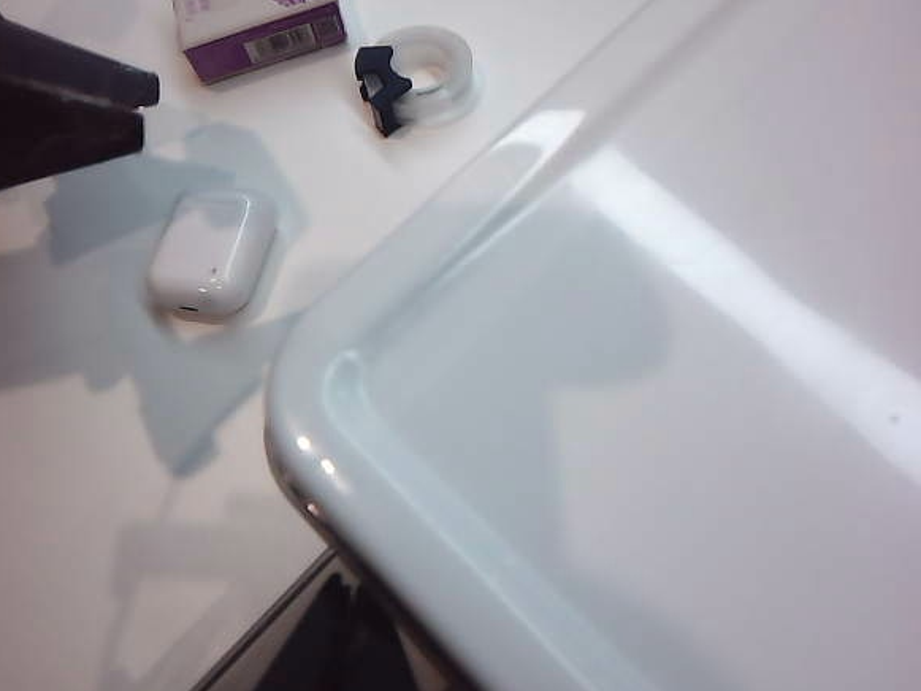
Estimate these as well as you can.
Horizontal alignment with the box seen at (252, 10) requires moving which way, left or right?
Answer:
Left
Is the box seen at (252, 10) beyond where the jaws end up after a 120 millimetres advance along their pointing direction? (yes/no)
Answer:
Yes
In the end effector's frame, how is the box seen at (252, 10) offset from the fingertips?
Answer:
Left by 73 millimetres; up by 33 millimetres; forward by 286 millimetres
